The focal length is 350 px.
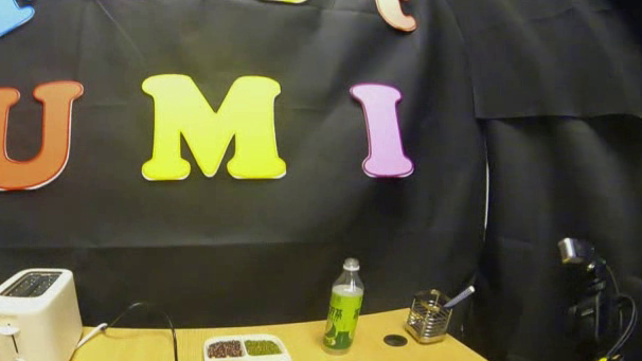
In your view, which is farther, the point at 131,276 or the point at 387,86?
the point at 387,86

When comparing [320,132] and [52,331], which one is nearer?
[52,331]

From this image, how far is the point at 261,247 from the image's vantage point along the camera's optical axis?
774mm

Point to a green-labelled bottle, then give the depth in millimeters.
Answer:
(344, 307), 548 millimeters

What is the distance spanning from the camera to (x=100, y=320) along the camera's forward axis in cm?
59.2

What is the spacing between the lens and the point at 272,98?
0.82 m

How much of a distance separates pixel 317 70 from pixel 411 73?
0.971 feet

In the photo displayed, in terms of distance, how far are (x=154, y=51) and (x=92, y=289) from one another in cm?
67.7

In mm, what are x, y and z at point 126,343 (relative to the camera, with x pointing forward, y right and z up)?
(488, -348, -351)

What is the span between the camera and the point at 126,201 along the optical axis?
0.65m

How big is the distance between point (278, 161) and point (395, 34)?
608 millimetres

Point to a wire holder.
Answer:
(428,318)

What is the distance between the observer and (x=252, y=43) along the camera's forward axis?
817mm

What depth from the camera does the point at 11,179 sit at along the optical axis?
0.52m

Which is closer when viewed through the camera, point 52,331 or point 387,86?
point 52,331

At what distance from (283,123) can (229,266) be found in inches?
16.25

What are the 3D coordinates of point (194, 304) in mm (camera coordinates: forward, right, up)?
(703, -286, -332)

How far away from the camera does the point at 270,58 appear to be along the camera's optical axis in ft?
2.72

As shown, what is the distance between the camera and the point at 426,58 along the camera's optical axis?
3.184ft
